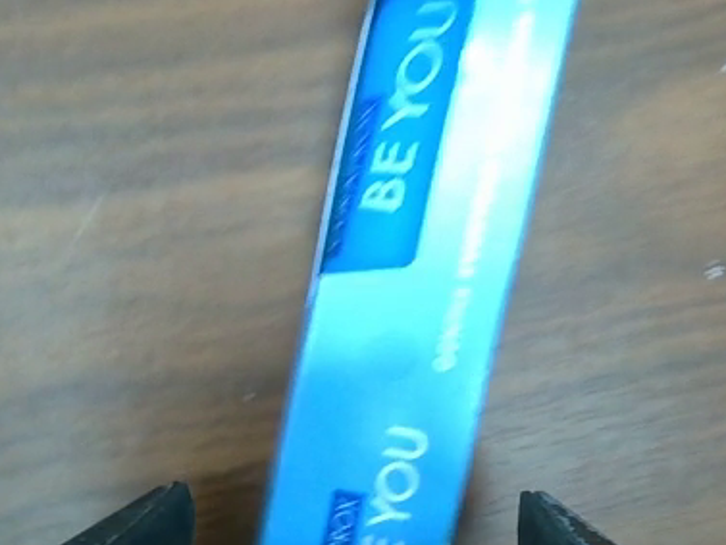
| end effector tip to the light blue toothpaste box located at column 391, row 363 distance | 4 cm |
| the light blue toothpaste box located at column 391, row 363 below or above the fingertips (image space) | above |
